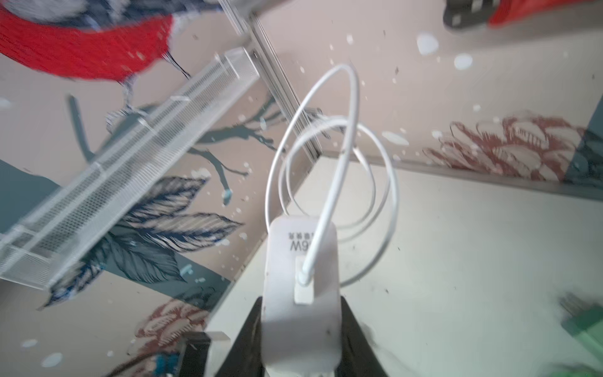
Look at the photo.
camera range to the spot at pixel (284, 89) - 583 millimetres
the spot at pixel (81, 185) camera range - 326 millimetres
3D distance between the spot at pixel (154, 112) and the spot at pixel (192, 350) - 362 millimetres
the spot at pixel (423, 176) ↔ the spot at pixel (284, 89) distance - 407 millimetres
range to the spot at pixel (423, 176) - 474 millimetres
